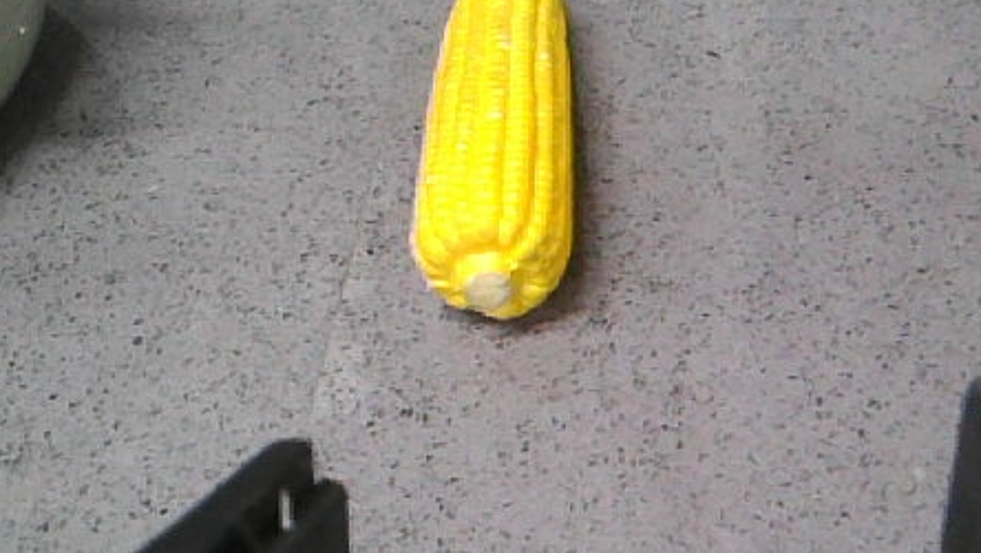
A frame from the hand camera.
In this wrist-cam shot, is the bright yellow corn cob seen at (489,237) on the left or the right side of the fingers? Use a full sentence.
For alignment with the bright yellow corn cob seen at (489,237), the direction of travel is left.
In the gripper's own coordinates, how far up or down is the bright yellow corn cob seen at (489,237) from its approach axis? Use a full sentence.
The up/down offset of the bright yellow corn cob seen at (489,237) from the tool axis, in the gripper's frame, is 4.6 cm down.
